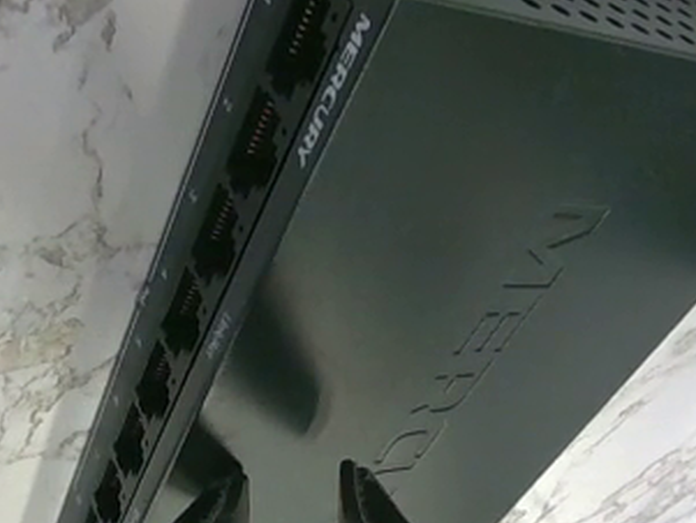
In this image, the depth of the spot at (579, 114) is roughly 0.12 m.
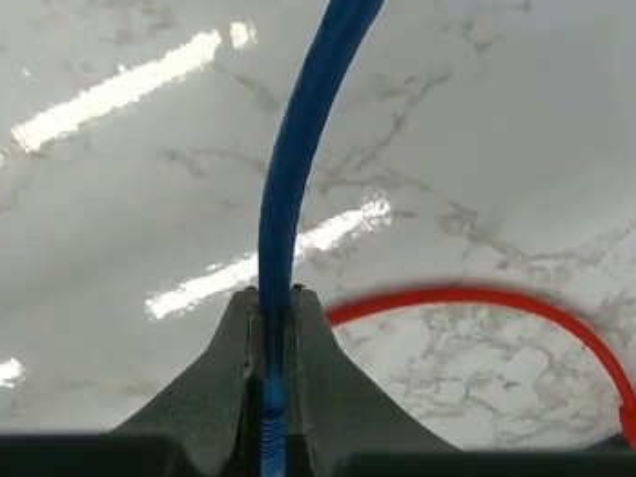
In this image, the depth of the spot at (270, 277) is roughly 0.14 m.
